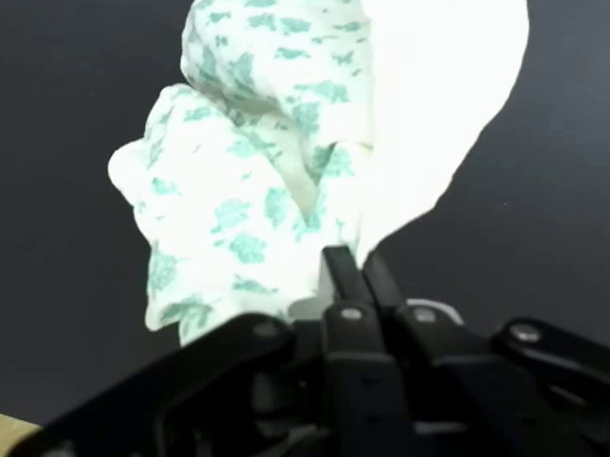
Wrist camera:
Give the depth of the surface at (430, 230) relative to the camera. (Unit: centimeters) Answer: The depth is 54.3 centimeters.
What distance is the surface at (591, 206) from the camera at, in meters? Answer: Roughly 0.552 meters.
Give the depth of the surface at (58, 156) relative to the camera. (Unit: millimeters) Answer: Approximately 491 millimeters.
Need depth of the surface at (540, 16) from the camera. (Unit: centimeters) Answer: 50.5 centimeters or so.
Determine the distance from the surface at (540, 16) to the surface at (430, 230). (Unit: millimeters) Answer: About 189 millimeters, straight-line.
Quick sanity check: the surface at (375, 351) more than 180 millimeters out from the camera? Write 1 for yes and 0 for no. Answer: 0
